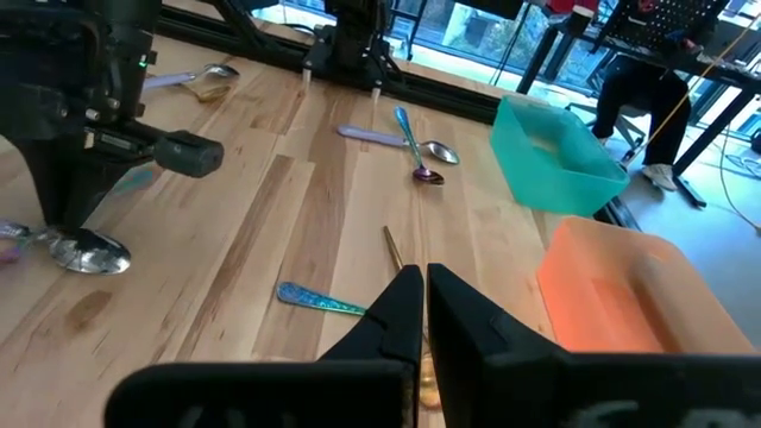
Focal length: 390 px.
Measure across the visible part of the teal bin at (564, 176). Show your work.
Physical size ≈ 19.7 cm
Opposite edges: (500, 103), (593, 213)
Size in pixels = sqrt((593 - 500)^2 + (213 - 103)^2) = 144 px
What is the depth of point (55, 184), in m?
0.251
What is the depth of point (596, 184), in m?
0.454
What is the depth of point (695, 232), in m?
2.362
